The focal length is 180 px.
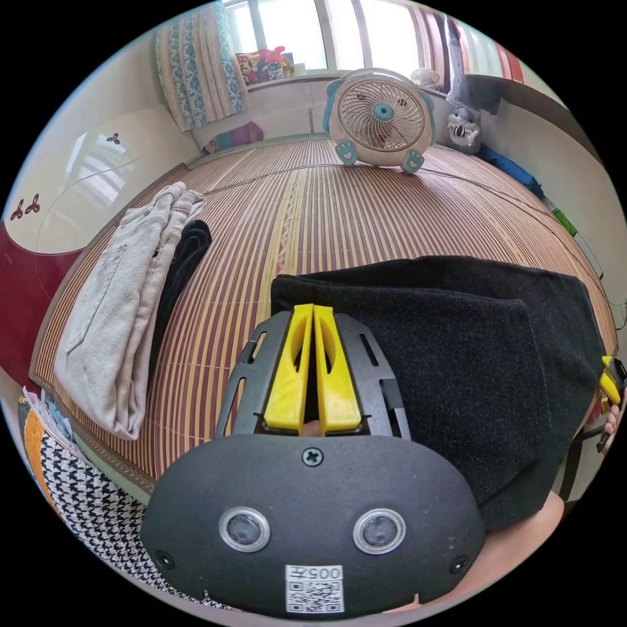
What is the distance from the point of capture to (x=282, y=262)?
9.47 inches

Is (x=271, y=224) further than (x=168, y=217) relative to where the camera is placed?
Yes

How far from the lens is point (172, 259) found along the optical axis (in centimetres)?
21.0

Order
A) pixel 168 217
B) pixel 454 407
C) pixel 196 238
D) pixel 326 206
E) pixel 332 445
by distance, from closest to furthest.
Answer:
pixel 332 445
pixel 454 407
pixel 168 217
pixel 196 238
pixel 326 206

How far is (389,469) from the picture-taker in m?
0.04

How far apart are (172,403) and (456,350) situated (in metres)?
0.31

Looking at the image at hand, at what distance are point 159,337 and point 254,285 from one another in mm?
153

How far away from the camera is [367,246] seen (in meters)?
0.24

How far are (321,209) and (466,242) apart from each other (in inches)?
10.52

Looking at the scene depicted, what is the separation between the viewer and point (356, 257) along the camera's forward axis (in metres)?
0.24

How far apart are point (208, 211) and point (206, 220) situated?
0.186ft

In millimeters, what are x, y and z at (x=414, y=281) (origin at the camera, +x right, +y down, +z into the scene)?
(111, -40, 186)

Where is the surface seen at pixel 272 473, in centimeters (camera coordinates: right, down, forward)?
(-1.3, 4.6, 4.2)

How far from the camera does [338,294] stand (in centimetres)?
19.0

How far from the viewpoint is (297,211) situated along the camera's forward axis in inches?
11.81

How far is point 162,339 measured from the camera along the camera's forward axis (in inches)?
8.00

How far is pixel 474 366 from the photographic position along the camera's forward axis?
0.14 metres

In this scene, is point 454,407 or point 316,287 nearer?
point 454,407

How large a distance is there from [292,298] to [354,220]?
182 mm

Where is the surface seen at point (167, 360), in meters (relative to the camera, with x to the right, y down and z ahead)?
(-0.189, 0.055, 0.186)

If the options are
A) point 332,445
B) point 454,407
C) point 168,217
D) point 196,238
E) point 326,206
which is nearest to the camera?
point 332,445

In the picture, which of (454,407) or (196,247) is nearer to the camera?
(454,407)

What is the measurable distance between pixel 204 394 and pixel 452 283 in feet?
1.01
